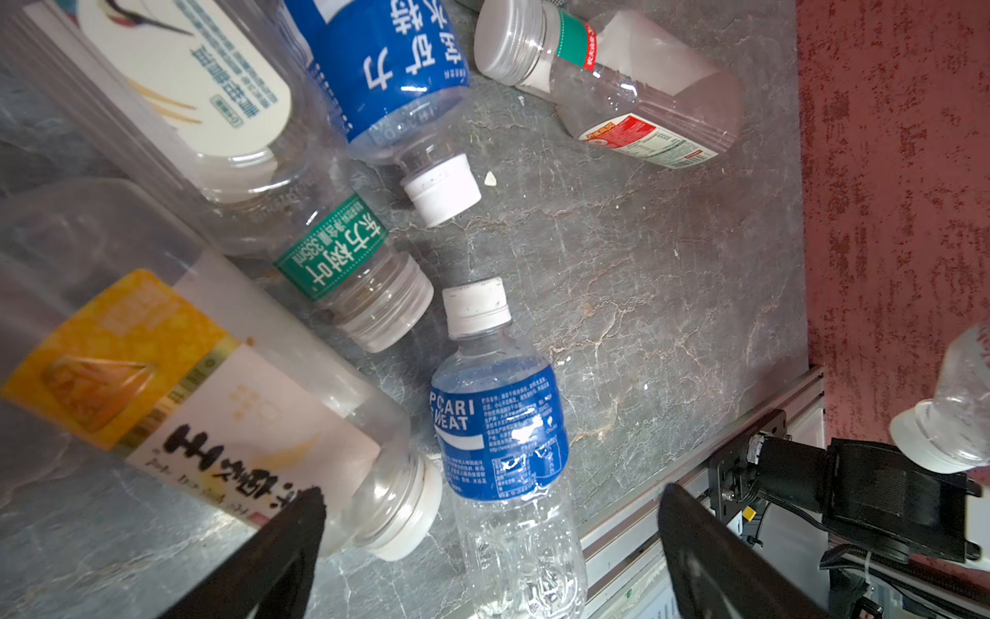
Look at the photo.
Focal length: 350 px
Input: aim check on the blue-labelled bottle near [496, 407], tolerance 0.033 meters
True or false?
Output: True.
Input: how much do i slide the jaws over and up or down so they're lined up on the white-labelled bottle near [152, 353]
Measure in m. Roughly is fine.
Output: The in-plane displacement between the gripper axis and the white-labelled bottle near [152, 353] amounts to 0.08 meters left and 0.04 meters up.
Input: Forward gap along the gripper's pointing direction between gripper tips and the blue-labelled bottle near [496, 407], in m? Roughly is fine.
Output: Along where the gripper points, the separation between its tips and the blue-labelled bottle near [496, 407] is 0.05 meters.
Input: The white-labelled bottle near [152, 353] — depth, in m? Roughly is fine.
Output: The camera sees the white-labelled bottle near [152, 353] at a depth of 0.09 meters.
